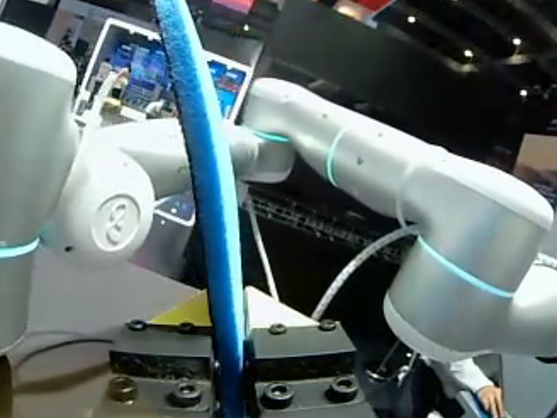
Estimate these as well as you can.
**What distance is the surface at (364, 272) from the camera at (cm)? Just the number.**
257

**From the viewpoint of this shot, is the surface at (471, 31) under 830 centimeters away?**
yes

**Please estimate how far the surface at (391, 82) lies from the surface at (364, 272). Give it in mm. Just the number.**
1363

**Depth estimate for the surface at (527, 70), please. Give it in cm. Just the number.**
540

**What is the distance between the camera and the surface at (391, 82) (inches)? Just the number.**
90

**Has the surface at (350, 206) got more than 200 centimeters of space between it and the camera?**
yes

